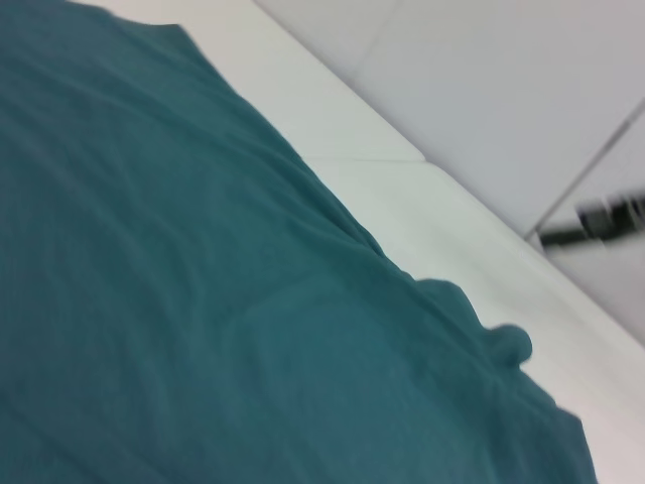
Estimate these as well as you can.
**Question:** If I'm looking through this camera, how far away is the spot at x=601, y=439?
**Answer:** Roughly 53.4 cm from the viewpoint.

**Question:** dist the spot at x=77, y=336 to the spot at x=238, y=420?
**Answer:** Somewhere around 9.4 cm.

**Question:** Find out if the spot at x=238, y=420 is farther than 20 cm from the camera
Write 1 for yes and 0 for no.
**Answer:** 1

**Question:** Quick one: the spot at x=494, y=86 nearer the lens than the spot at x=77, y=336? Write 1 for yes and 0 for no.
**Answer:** 0

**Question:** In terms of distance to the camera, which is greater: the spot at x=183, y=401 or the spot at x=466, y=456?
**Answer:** Looks like the spot at x=466, y=456.

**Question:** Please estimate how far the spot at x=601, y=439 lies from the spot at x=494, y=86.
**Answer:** I'd say 51.1 cm.

